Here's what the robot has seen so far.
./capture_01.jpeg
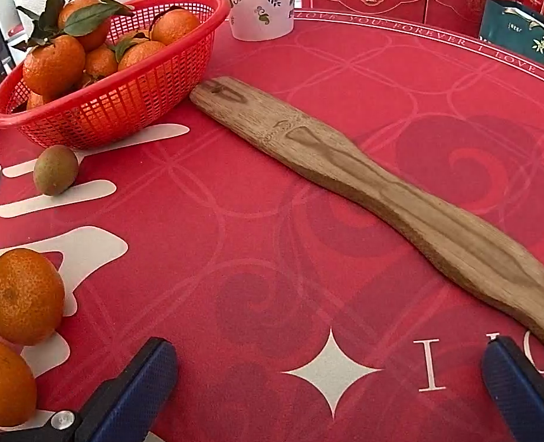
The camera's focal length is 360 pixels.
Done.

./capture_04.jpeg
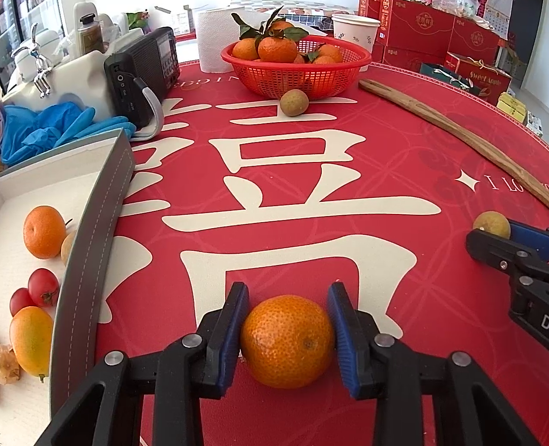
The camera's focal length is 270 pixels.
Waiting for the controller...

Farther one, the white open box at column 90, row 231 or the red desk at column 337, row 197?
the red desk
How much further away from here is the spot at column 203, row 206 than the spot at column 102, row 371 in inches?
4.4 in
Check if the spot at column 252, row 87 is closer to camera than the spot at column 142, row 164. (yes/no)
no
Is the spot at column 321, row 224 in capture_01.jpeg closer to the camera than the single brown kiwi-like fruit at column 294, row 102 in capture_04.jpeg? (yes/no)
yes
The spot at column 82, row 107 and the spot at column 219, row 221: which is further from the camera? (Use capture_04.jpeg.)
the spot at column 82, row 107
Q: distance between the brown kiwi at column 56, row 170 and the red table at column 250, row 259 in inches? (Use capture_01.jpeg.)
4.7 in
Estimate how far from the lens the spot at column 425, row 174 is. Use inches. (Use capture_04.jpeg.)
7.3 in
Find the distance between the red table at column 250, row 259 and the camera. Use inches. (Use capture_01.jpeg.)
5.5 in
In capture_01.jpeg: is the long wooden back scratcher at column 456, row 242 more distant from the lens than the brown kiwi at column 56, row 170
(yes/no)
no
